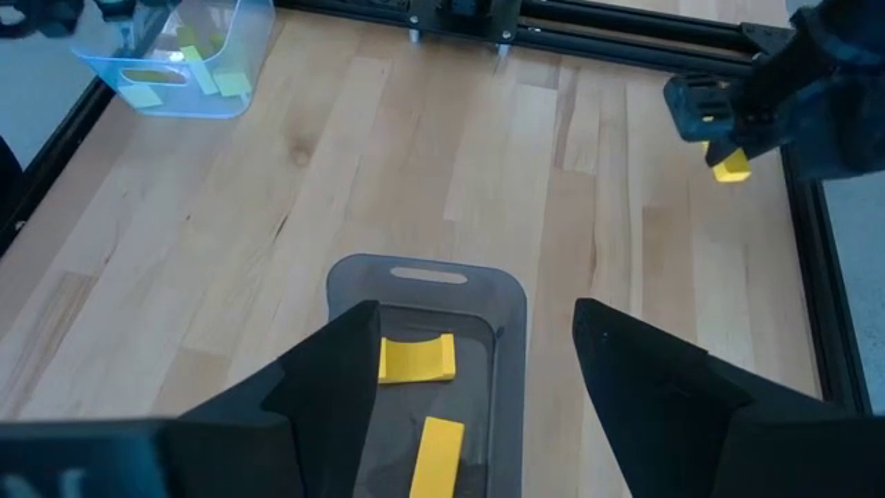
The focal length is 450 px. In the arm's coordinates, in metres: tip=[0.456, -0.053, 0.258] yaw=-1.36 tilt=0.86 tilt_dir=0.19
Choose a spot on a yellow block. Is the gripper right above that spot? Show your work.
Yellow block: pixel (434, 476)
Going straight down, the gripper lands at: (449, 437)
Error right in the picture ≈ -0.010 m
Error up in the picture ≈ -0.027 m
Picture right, in the arm's axes = (cos(yaw), sin(yaw)) = (cos(-1.36), sin(-1.36)) = (0.209, -0.978)
Picture up, in the arm's axes = (-sin(yaw), cos(yaw)) = (0.978, 0.209)
Move = error right · picture right + error up · picture up = -0.010 · (0.209, -0.978) + (-0.027) · (0.978, 0.209) = (-0.028, 0.004) m
New position = tip + move = (0.456, -0.053) + (-0.028, 0.004) = (0.428, -0.049) m
Length of the move = √((-0.028)² + 0.004²) = 0.028 m
Lined up (within 0.02 m)? 0.028 ≥ 0.02, so no
